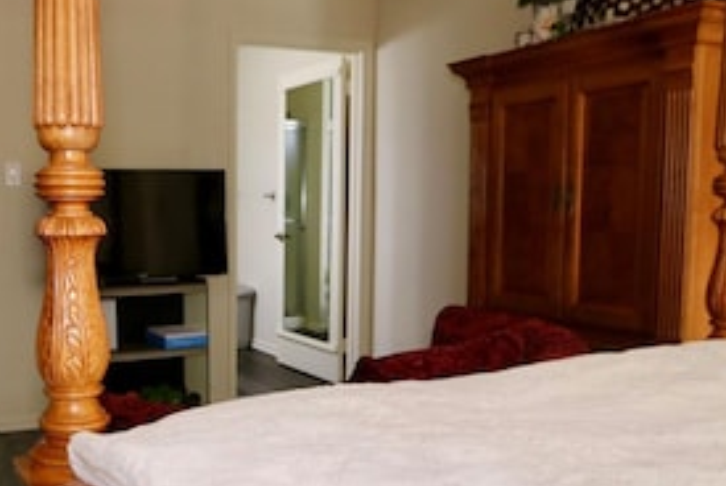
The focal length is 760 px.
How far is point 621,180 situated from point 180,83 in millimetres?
2283

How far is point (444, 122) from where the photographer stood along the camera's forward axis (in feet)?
13.7

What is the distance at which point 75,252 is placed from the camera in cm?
105

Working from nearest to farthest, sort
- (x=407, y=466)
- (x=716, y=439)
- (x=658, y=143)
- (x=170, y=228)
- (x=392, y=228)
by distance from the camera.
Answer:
(x=407, y=466) → (x=716, y=439) → (x=658, y=143) → (x=170, y=228) → (x=392, y=228)

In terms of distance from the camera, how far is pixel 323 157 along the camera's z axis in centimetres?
511

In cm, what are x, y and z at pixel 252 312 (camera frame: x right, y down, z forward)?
(-87, 54, 579)

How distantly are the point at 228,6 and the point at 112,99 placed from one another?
0.86 metres

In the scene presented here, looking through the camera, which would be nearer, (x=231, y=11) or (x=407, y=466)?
(x=407, y=466)

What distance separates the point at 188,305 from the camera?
13.5 feet

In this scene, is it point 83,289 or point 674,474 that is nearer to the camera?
point 674,474

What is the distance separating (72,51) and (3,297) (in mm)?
2888

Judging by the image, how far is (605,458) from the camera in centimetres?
93

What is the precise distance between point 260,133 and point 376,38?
1.42 metres

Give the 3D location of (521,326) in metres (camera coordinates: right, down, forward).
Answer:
(0.50, 0.28, 2.73)

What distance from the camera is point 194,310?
162 inches

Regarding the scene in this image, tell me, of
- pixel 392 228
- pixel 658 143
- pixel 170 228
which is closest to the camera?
pixel 658 143

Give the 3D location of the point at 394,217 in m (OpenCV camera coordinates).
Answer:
(0.14, -0.14, 4.53)

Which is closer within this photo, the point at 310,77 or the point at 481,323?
the point at 481,323

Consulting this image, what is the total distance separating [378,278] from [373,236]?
254mm

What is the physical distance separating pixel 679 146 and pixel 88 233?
210 cm

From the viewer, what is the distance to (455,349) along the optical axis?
98.3 inches

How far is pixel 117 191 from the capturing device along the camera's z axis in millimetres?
3651

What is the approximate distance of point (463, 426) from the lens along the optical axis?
102 cm
